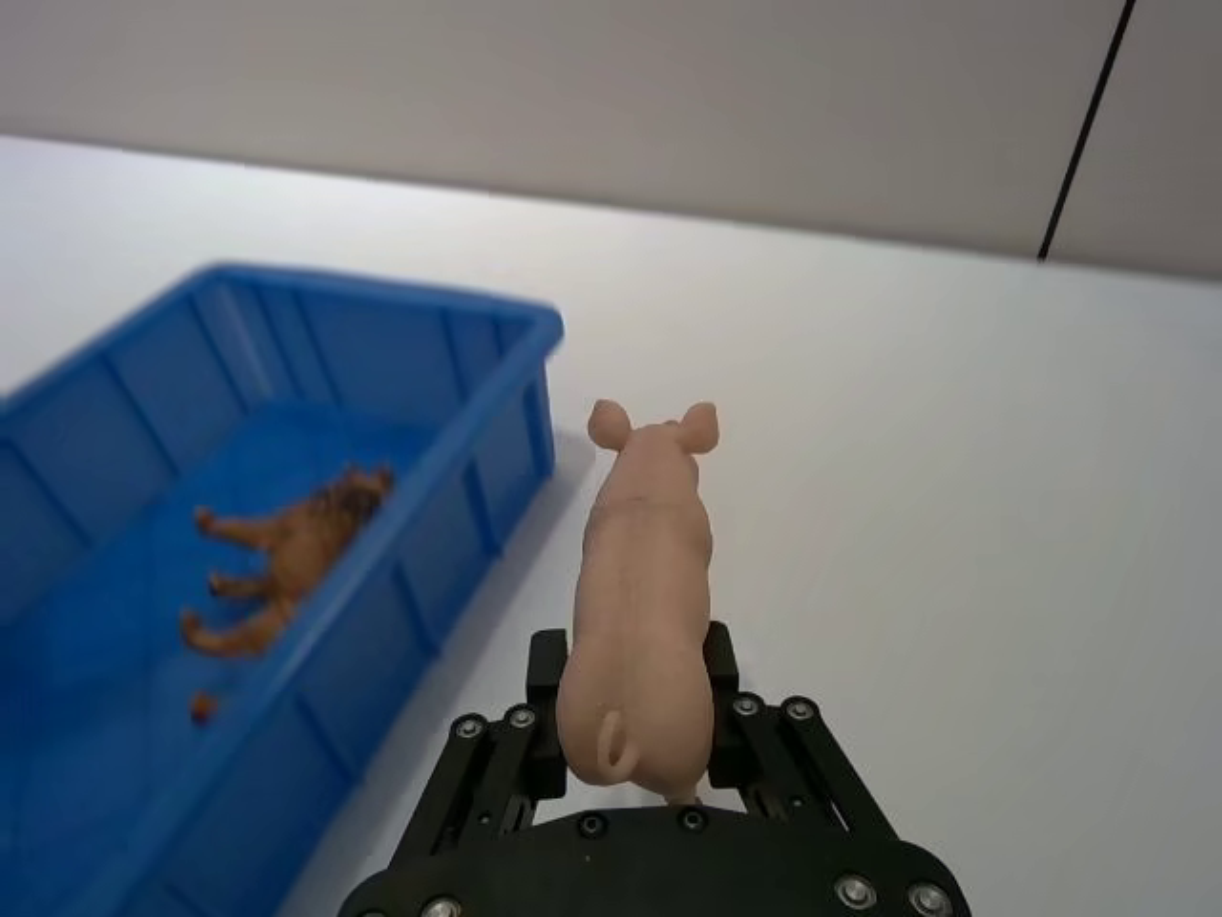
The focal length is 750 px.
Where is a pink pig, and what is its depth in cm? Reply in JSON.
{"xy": [634, 707], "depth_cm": 13.7}
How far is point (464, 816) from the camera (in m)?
0.128
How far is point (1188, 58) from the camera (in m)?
0.354
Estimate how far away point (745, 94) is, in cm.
44.0
